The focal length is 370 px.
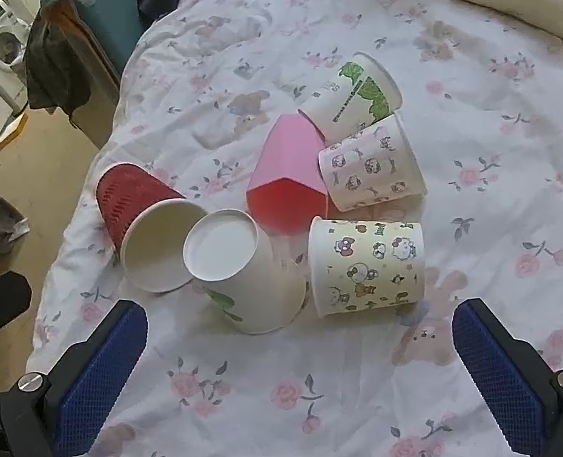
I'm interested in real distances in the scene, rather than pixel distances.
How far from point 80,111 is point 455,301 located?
103.0cm

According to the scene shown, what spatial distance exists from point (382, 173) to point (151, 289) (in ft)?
0.683

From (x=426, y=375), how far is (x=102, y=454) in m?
0.255

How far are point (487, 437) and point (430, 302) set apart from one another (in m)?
0.105

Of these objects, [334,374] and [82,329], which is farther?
[82,329]

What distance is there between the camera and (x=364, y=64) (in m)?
0.307

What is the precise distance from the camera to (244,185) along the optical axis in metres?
0.359

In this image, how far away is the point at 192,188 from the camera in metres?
0.378

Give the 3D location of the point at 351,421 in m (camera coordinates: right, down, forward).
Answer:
(0.043, 0.125, 0.214)

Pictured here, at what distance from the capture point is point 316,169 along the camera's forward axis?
284 mm

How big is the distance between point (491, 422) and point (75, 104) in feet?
3.495

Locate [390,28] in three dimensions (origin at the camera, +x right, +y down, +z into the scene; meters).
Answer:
(0.146, -0.267, 0.434)

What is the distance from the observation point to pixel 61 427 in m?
0.063

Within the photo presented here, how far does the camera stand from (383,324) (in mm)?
247

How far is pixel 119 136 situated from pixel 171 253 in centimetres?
20.6

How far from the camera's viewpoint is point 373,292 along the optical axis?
0.725ft

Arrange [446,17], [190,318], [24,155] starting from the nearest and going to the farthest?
[190,318], [446,17], [24,155]

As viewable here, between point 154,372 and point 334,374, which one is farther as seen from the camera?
point 154,372

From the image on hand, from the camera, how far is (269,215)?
11.66 inches

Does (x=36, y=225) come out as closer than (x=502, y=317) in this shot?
No

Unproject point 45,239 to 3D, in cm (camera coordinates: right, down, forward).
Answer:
(-90.9, 5.8, 122.9)

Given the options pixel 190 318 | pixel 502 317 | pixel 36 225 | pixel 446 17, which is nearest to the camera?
pixel 502 317

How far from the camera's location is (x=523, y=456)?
0.155m
